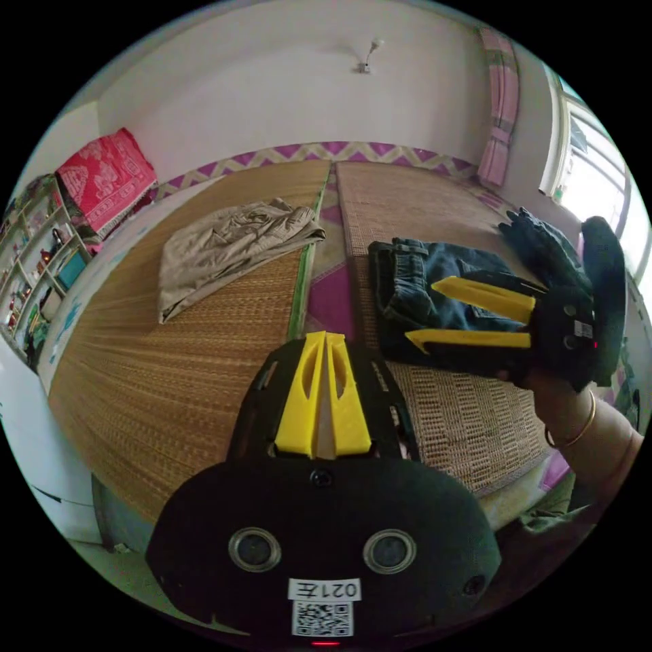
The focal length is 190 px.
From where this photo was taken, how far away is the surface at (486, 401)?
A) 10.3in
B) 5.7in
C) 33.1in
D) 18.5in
A) 10.3in
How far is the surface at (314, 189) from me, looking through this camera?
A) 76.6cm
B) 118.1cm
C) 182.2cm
A) 76.6cm
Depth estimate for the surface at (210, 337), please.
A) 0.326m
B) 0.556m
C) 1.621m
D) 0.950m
A) 0.326m
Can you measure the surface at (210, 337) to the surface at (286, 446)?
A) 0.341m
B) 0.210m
A) 0.341m
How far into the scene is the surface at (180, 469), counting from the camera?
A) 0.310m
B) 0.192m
B) 0.192m
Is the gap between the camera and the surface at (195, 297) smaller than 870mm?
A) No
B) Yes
B) Yes
